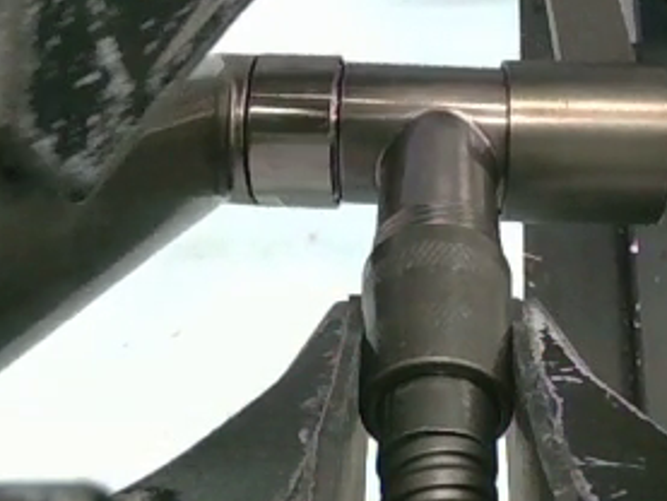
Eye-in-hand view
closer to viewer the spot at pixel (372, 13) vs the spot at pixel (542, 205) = the spot at pixel (542, 205)
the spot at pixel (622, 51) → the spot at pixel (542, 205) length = 3.5 cm
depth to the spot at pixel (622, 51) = 17.2 cm
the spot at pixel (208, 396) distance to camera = 36.5 cm
